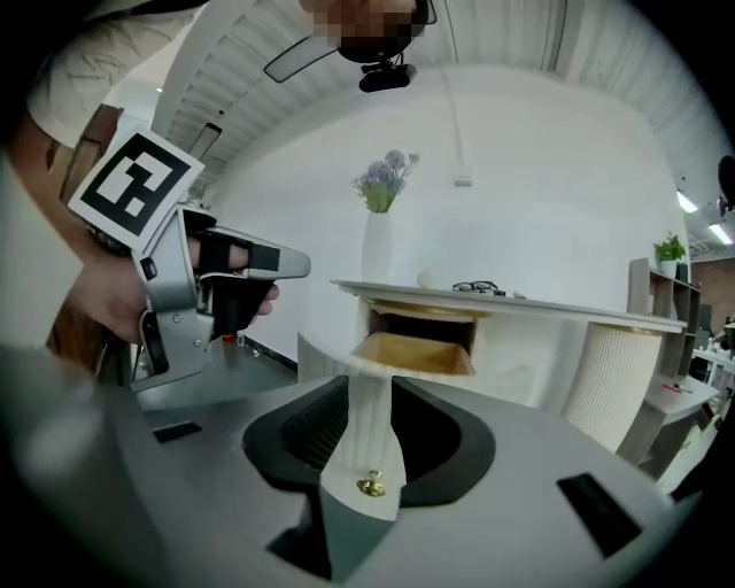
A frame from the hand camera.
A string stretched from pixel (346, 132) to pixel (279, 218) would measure 86.8cm.
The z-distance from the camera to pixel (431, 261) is 81.7cm.
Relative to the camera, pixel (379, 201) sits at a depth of 38.5cm.
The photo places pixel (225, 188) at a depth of 190.3cm.
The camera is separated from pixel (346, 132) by 104.6cm.
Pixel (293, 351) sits 119.9cm from the camera.
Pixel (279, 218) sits 129.6cm from the camera.
